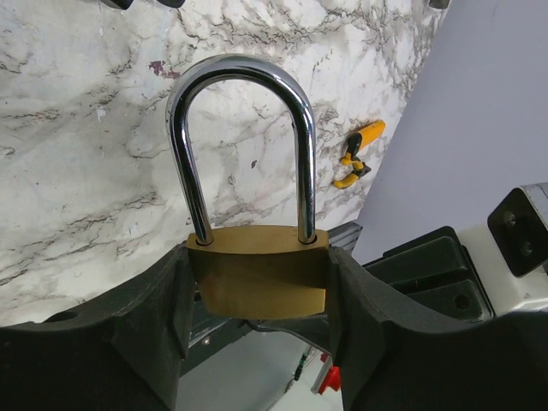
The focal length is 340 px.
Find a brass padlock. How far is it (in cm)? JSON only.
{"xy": [255, 271], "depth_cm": 13.1}
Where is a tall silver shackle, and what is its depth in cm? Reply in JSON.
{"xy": [216, 68], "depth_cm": 9.6}
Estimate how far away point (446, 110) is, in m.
0.67
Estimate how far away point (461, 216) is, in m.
0.68
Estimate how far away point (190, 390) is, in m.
0.47
